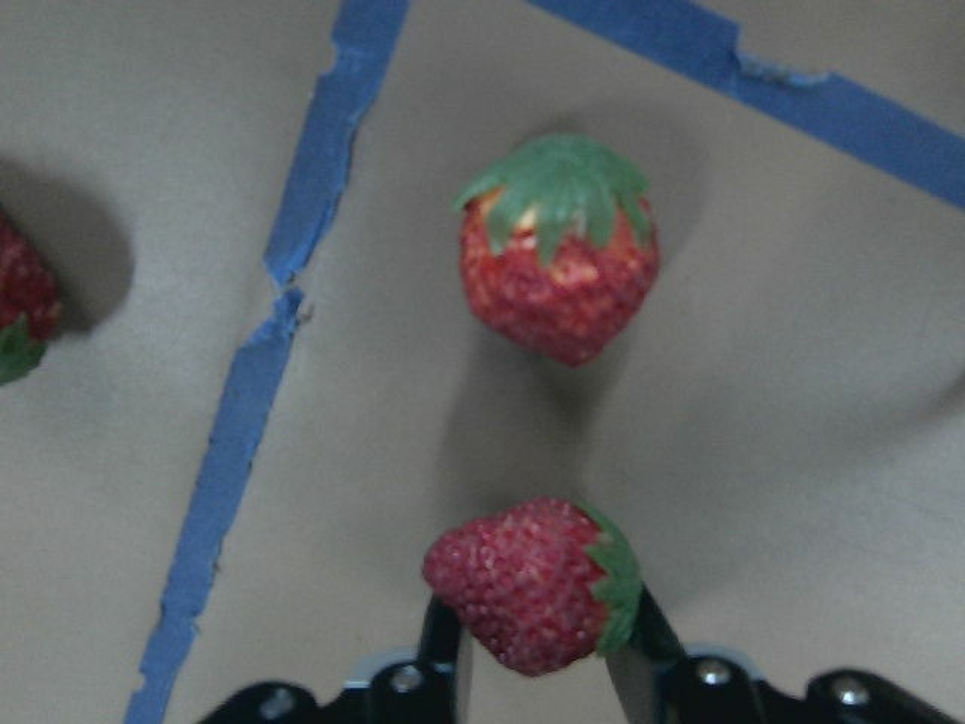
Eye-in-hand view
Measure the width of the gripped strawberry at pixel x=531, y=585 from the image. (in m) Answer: Somewhere near 0.034 metres.
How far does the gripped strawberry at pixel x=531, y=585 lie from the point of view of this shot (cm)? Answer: About 12.0 centimetres from the camera.
